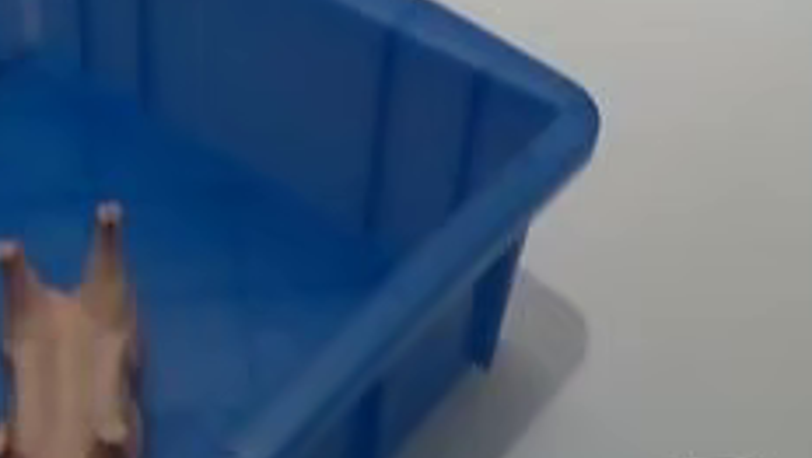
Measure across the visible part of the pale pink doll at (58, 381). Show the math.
Actual size ≈ 2.7 cm
Edges: (6, 383), (138, 378)
Size in pixels = √((138 - 6)² + (383 - 378)²) = 132 px
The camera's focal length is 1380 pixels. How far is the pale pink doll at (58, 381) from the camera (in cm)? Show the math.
Depth = focal length × actual size / size in pixels = 1380 × 2.7 / 132 = 28.2 cm
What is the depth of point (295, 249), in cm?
35.2
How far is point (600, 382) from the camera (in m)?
0.334
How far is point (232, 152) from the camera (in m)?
0.366
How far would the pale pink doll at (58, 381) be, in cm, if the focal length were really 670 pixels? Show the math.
Depth = focal length × actual size / size in pixels = 670 × 2.7 / 132 = 13.7 cm
